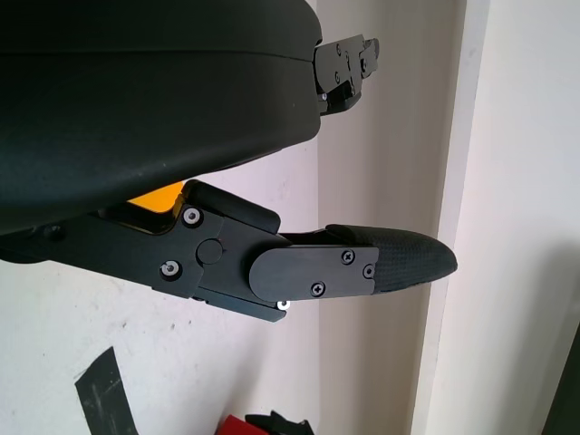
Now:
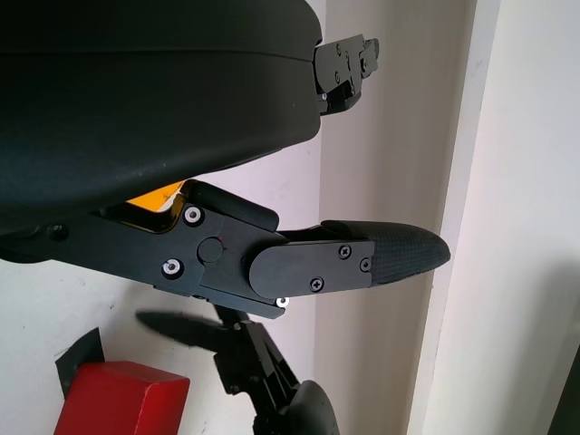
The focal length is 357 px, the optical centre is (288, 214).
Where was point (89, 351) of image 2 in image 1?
[105, 370]
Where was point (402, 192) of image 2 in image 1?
[400, 186]
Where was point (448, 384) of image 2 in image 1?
[451, 370]
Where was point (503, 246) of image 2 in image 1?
[501, 234]
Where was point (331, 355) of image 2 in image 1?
[336, 347]
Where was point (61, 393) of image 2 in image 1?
[82, 412]
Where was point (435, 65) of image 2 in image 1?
[429, 59]
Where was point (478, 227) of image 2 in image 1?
[476, 217]
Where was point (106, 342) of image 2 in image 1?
[121, 360]
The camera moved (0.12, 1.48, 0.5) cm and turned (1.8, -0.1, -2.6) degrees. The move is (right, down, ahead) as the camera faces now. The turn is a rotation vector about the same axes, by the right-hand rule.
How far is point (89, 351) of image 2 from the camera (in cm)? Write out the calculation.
Same point in image 1: (105, 370)
Lens distortion: small
Corrected for the turn = (105, 370) rotated by (-1.8, 0.1, 2.6) degrees = (96, 375)
Shift in y = 375 − 351 = 24 px
Pixels from centre = 375 − 214 = 161 px
Depth = (focal length × move down − pixels from centre × move ahead) / shift = (357 × 1.48 − 161 × 0.5) / 24 = (528.36 − 80.5) / 24 = 447.86 / 24 = 18.7 cm
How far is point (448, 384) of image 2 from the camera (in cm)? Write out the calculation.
Same point in image 1: (451, 370)
Lens distortion: small
Corrected for the turn = (451, 370) rotated by (-1.8, 0.1, 2.6) degrees = (447, 391)
Shift in y = 391 − 384 = 7 px, too small to triangulate
Depth ≈ 60.0 cm
